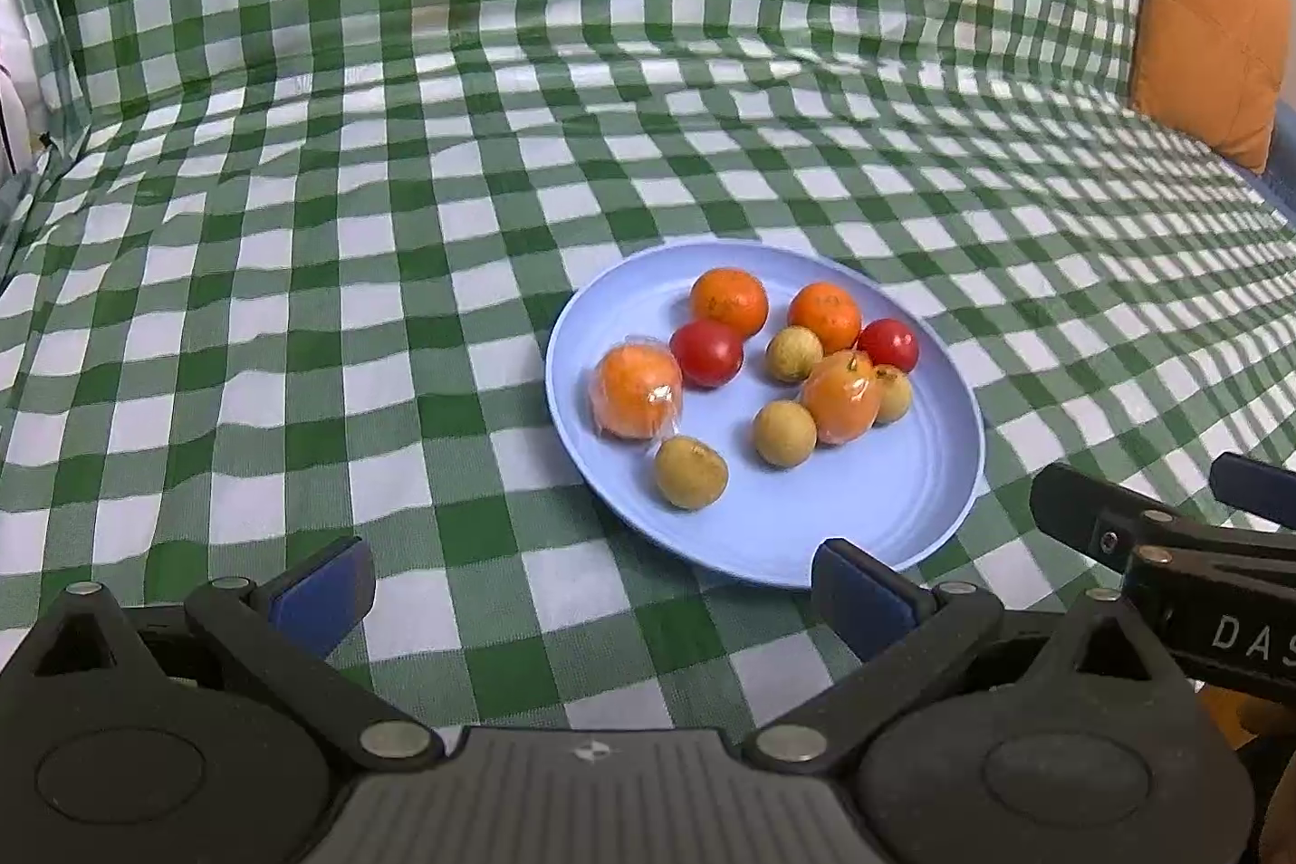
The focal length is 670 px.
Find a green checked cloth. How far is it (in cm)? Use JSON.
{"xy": [387, 56], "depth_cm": 52.2}
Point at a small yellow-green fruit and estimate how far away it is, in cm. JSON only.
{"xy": [895, 391], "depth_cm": 28.6}
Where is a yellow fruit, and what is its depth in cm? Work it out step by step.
Position in the image: (794, 350)
Opposite edges: (773, 378), (811, 330)
Size in the image = √((811 - 773)² + (378 - 330)²) = 61 px
Physical size ≈ 2.8 cm
Distance from the camera = focal length · physical size / size in the image = 670 · 2.8 / 61 = 30.8 cm
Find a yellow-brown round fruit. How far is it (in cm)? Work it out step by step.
Position in the image: (688, 469)
Opposite edges: (658, 451), (719, 497)
Size in the image = √((719 - 658)² + (497 - 451)²) = 76 px
Physical size ≈ 2.9 cm
Distance from the camera = focal length · physical size / size in the image = 670 · 2.9 / 76 = 25.6 cm
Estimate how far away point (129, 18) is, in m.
0.408
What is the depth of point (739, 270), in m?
0.321
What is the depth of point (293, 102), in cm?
47.1
